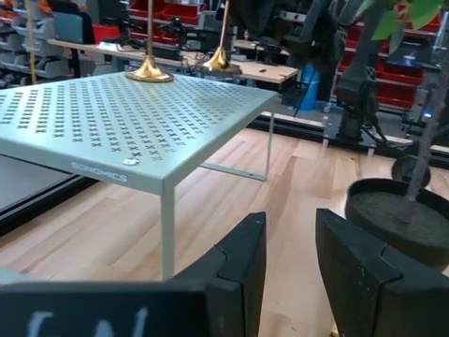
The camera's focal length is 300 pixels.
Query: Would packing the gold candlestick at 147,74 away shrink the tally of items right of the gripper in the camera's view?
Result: No.
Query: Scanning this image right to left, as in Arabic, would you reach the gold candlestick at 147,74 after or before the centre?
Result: After.
